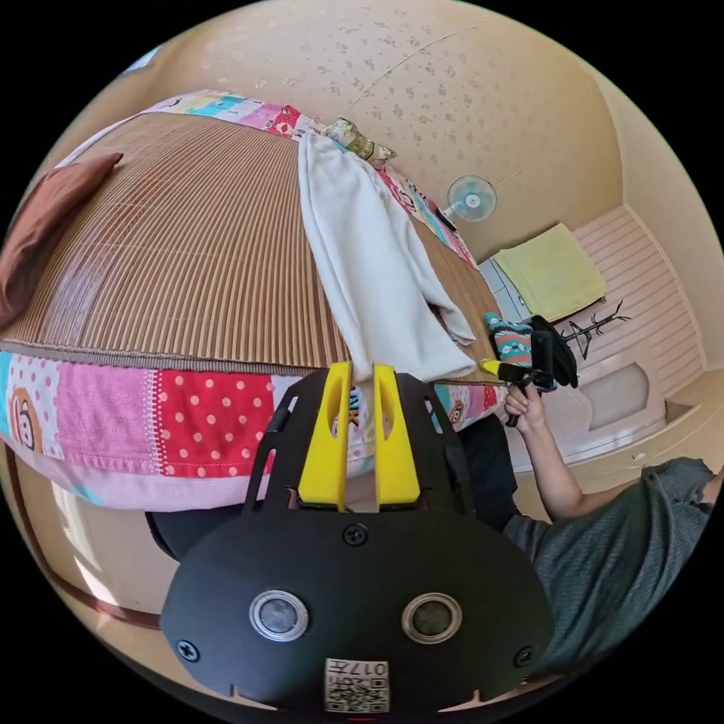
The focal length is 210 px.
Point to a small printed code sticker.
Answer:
(357,685)

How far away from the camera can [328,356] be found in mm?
284

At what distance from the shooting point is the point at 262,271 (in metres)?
0.26

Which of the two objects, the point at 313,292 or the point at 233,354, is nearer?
the point at 233,354

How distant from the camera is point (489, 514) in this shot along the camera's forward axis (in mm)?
418

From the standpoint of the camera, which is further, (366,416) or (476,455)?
(476,455)

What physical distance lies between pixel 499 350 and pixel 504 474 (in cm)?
57.3

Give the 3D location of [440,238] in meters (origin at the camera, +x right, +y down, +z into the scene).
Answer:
(0.439, -0.749, 1.045)

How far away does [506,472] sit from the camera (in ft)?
1.77

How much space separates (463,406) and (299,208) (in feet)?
2.00

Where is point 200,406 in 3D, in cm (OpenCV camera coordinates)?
(-15.9, 3.6, 17.2)

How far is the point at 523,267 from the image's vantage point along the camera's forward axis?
5.786 feet

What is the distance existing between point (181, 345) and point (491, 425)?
32.29 inches

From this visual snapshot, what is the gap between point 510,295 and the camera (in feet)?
6.20

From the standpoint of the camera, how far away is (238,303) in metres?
0.23

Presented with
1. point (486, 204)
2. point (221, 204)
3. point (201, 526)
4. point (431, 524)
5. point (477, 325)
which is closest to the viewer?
point (431, 524)

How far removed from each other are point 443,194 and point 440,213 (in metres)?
0.22

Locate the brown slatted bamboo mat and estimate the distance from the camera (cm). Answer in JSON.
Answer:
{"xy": [189, 249], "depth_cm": 20.2}

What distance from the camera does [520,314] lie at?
5.968 ft
